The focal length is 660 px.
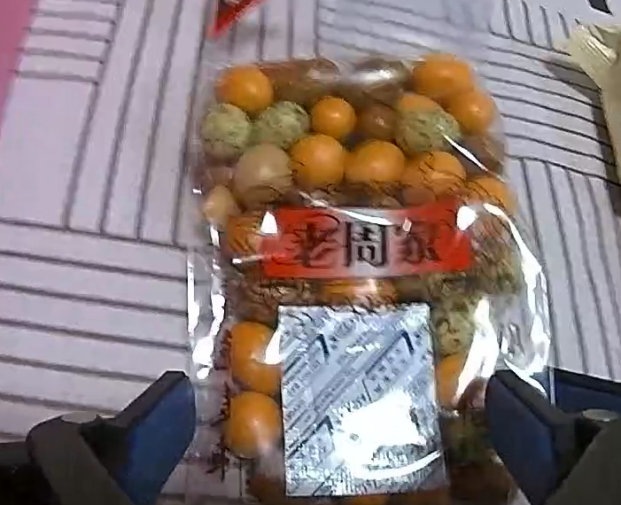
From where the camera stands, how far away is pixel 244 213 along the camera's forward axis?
0.175 metres

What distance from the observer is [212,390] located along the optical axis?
0.166 m

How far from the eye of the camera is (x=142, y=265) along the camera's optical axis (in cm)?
17.8

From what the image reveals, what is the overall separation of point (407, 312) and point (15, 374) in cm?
10.2

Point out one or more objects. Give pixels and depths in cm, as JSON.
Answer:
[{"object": "table", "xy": [80, 252], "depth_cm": 17.4}, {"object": "nut bag", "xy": [359, 270], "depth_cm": 17.1}]

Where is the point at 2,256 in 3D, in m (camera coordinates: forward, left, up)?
(0.167, 0.084, -0.002)

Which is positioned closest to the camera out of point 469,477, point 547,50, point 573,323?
point 469,477

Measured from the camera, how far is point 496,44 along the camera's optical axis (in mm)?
269

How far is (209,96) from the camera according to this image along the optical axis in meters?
0.211

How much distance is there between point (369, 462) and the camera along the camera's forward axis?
153mm

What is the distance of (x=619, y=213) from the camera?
0.244 metres

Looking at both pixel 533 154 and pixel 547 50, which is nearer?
pixel 533 154

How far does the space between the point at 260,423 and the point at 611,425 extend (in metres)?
0.085

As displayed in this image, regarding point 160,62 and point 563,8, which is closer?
point 160,62

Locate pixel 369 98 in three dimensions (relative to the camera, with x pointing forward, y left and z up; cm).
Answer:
(19.0, -1.7, 4.5)

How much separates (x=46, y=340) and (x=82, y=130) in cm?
6.7

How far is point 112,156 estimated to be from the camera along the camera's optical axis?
0.191m

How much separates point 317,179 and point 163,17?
0.310ft
